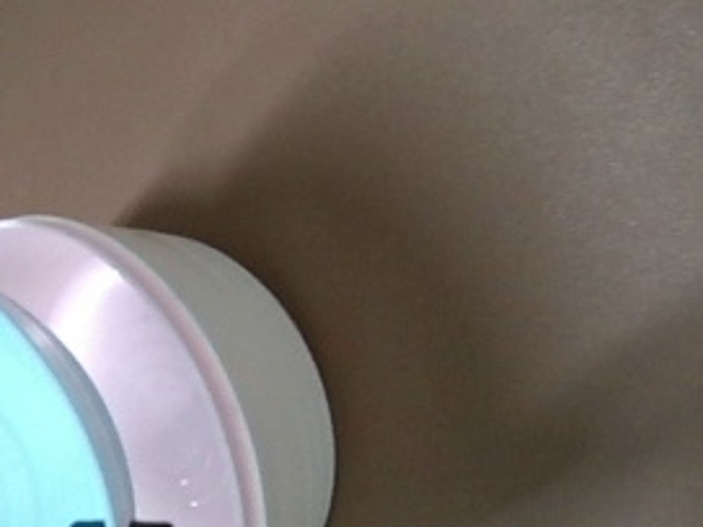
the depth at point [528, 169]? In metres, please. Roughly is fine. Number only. 0.21
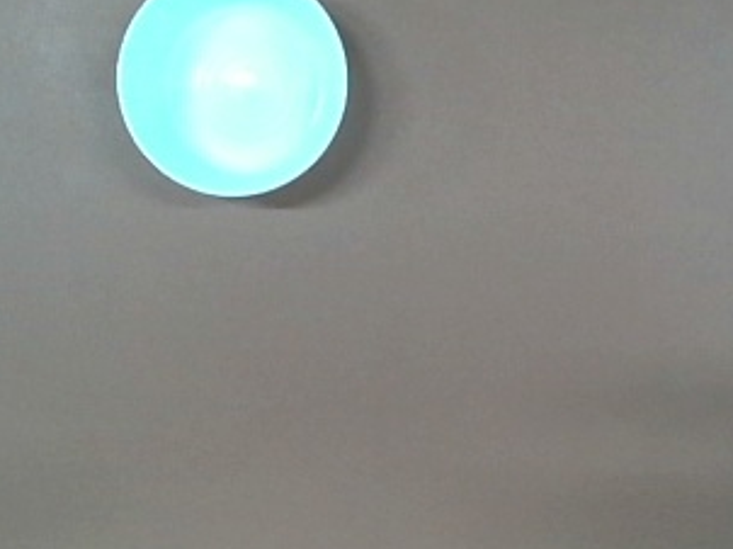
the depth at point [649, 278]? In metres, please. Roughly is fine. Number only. 0.53
